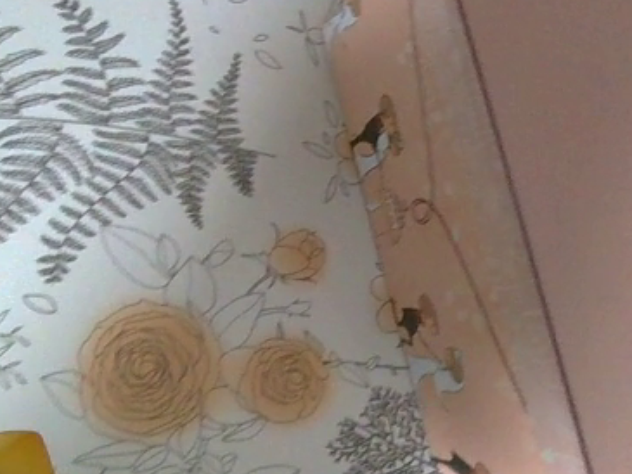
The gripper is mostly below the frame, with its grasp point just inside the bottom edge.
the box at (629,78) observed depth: 7.0 in.
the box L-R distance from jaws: Right 2.6 in.
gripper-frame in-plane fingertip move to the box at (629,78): Right 2.6 in; up 1.0 in.
